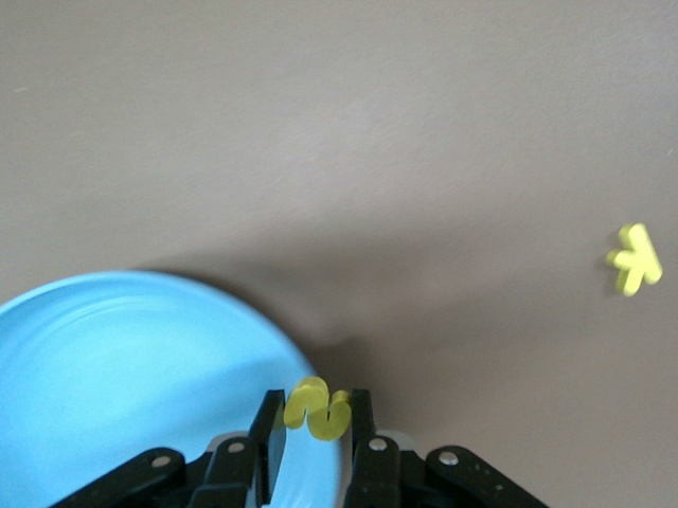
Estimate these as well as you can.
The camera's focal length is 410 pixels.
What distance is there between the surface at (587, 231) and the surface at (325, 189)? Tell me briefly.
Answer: About 143 mm.
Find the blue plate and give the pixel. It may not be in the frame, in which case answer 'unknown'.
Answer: (127, 381)
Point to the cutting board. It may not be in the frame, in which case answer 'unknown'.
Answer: unknown
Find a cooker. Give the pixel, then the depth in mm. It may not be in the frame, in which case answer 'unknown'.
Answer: unknown
